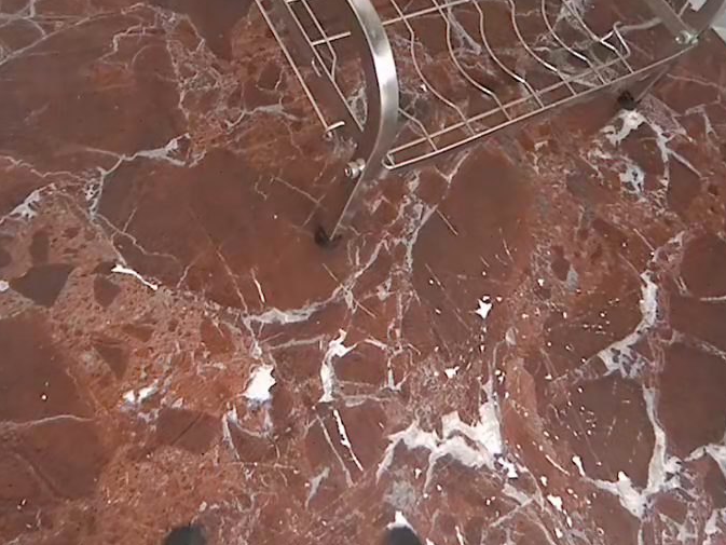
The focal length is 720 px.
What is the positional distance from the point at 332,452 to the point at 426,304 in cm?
10.9

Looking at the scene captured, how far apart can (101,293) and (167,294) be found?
36 mm

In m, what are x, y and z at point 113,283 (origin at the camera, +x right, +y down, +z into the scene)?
(-0.141, 0.004, 0.403)

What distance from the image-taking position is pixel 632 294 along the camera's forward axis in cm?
53.6

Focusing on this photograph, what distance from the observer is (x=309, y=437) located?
0.41m

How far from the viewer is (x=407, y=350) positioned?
0.46 metres

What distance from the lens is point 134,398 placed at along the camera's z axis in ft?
1.26

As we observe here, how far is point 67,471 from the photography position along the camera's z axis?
0.36m

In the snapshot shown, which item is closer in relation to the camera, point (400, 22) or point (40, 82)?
point (40, 82)

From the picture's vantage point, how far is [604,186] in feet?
1.87

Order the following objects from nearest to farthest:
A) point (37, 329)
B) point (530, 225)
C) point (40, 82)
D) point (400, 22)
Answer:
point (37, 329) < point (40, 82) < point (530, 225) < point (400, 22)

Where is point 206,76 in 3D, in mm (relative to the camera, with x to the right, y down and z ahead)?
(-109, -128, 482)

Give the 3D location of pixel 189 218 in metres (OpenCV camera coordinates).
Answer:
(-0.107, -0.032, 0.436)

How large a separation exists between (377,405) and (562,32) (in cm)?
37.2

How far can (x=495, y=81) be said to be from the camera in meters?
0.58

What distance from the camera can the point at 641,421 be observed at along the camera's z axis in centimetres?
49.5

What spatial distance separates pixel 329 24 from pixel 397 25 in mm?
59

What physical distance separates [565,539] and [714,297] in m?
0.22

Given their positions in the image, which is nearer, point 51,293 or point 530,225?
point 51,293

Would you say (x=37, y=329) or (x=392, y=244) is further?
(x=392, y=244)

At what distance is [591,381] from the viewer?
494 millimetres

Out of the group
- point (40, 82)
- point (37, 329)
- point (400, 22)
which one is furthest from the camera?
point (400, 22)

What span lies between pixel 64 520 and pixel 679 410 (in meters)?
0.38
